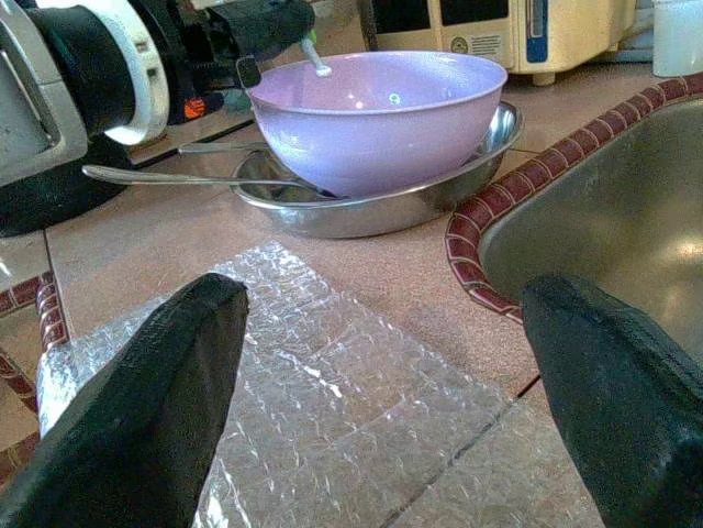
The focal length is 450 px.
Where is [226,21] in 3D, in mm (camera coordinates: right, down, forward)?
(-57, -108, 200)

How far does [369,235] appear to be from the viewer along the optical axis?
0.238 metres

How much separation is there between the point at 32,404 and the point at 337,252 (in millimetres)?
251

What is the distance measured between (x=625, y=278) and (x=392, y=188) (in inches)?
9.33

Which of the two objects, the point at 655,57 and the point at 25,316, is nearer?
the point at 25,316

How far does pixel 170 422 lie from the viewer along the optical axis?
61 mm

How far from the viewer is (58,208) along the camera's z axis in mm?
377

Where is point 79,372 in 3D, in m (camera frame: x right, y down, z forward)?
(-0.117, 0.049, 0.189)

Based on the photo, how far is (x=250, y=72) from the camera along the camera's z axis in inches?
8.17

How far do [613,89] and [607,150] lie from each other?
8.8 cm

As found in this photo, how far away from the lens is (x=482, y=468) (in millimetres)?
114

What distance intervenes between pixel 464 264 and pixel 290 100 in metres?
0.160

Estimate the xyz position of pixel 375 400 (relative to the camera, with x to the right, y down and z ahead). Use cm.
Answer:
(0.8, 4.5, 14.0)

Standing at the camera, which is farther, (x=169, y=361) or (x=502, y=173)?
(x=502, y=173)

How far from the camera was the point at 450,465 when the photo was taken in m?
0.116

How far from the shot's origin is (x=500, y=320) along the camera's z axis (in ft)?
0.530

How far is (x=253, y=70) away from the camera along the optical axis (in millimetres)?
209

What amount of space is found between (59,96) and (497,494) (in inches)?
7.19

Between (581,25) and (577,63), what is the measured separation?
0.027 meters

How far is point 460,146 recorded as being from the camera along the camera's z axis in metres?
0.219

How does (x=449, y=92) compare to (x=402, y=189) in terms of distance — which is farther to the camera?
(x=449, y=92)

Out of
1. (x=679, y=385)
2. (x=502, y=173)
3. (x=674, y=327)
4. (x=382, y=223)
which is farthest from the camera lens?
(x=674, y=327)

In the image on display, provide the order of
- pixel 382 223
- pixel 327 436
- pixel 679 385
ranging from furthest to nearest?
1. pixel 382 223
2. pixel 327 436
3. pixel 679 385
